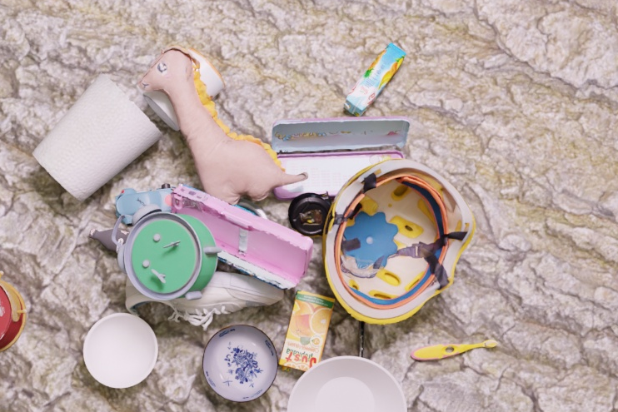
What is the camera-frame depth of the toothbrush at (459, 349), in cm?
117.1
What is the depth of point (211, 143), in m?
1.115
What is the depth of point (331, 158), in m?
1.168
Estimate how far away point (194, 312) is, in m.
1.105
